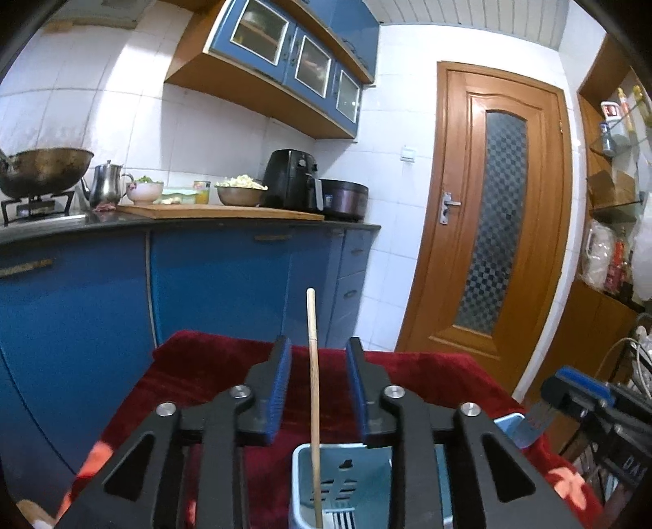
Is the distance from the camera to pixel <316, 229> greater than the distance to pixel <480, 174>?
No.

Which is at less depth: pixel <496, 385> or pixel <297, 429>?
pixel <297, 429>

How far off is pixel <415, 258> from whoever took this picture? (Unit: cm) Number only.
136.2

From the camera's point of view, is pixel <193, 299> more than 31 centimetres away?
Yes.

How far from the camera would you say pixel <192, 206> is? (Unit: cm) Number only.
53.5

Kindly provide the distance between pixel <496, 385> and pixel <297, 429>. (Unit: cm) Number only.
34.9

